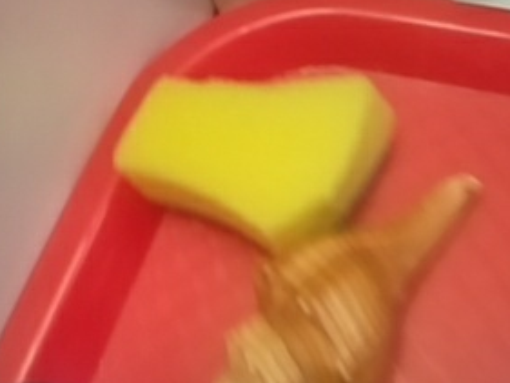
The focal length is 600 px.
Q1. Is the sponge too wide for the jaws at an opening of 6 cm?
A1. No.

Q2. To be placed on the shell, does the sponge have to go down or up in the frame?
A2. down

